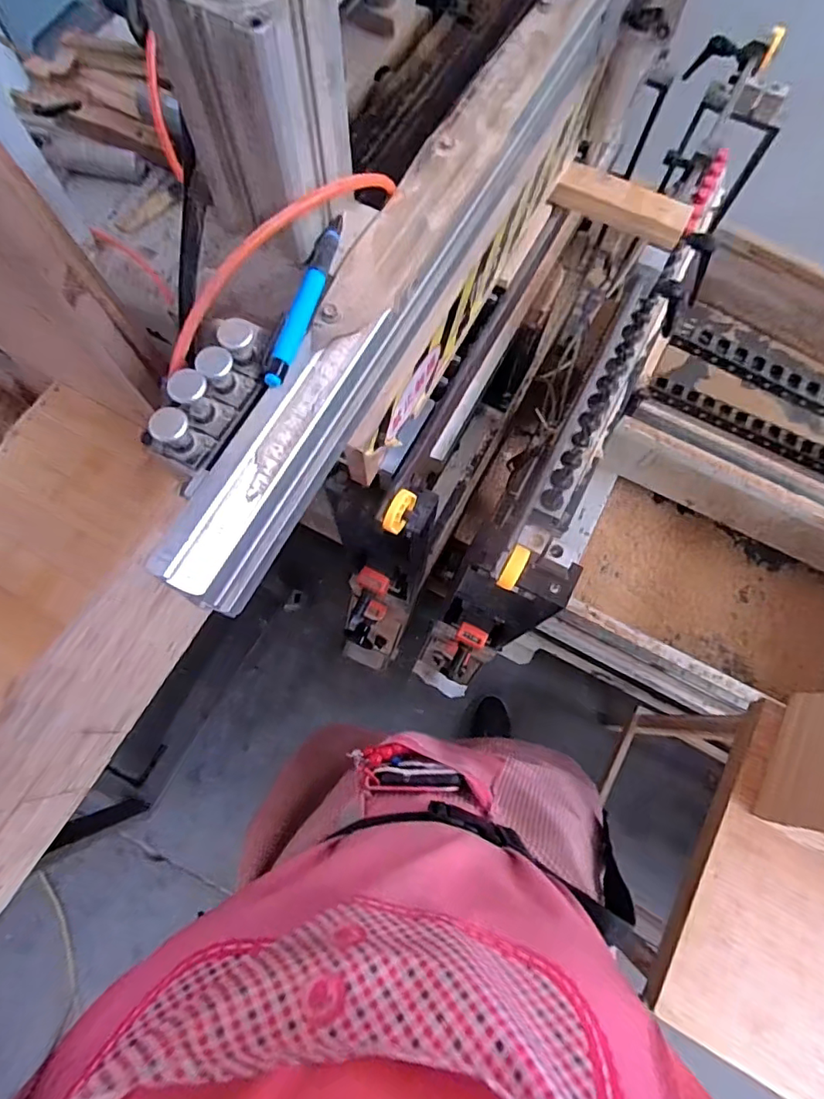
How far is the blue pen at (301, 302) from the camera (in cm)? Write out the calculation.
Edges: (342, 217), (268, 388)
True span parallel to the image plane ≈ 11.3 cm
Span in the image = sqrt((342 - 268)^2 + (388 - 217)^2) = 186 px
Focal length ≈ 540 px
Distance = focal length * true span / span in the image = 540 * 11.3 / 186 = 32.8 cm
